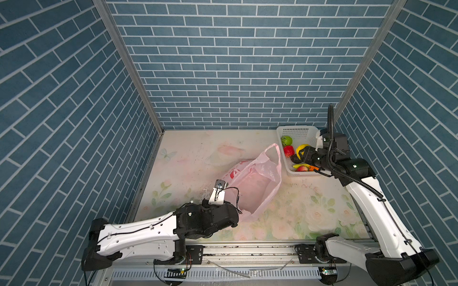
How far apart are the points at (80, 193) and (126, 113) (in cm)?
43.4
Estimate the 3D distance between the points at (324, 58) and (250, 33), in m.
0.401
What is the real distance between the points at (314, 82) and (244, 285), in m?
1.045
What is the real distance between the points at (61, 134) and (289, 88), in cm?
102.7
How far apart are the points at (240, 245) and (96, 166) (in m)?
0.689
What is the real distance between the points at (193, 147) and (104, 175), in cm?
49.9
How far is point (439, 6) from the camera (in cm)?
59.2
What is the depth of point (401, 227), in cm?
40.5
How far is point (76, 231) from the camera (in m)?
0.613
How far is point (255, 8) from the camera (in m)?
0.737
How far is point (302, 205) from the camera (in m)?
0.904
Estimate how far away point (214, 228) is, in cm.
51.1
